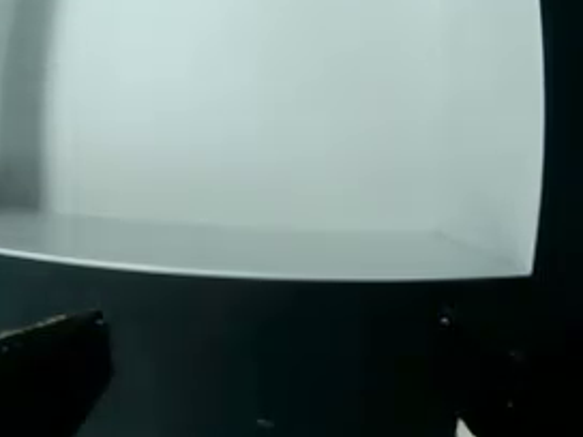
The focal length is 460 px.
camera distance: the spot at (266, 356) less than the spot at (536, 73)? Yes or no?
=> no
Checking: how far is the spot at (228, 328) from my camera right now?
=> 0.358 m
Distance, the spot at (127, 125) to the spot at (416, 228)?
=> 0.243 m
How far is it from the spot at (266, 356) over to the spot at (136, 121)?
=> 0.217 m
Estimate the distance from the camera to the spot at (412, 78).
=> 0.340 m
